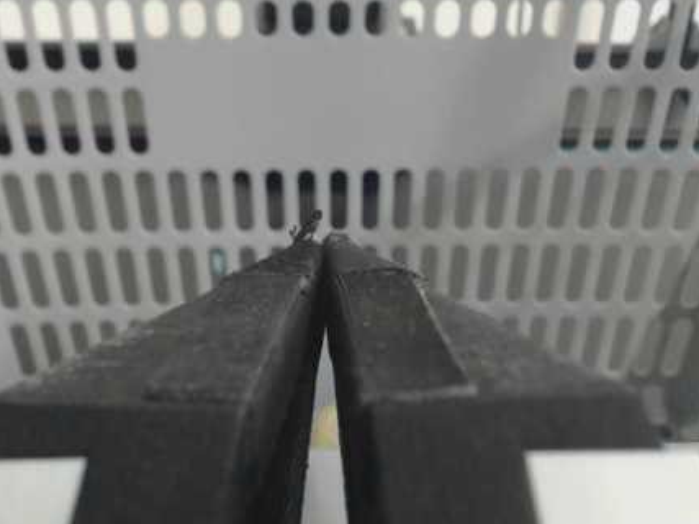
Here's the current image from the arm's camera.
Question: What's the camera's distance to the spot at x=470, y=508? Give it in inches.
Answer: 2.8

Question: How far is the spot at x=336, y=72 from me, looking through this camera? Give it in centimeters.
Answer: 43.6

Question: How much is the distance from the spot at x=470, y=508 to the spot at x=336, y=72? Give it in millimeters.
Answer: 378

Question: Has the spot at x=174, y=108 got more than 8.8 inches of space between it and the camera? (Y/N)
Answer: Y

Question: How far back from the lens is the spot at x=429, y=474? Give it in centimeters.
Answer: 7.4

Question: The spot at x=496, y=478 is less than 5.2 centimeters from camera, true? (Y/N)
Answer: N

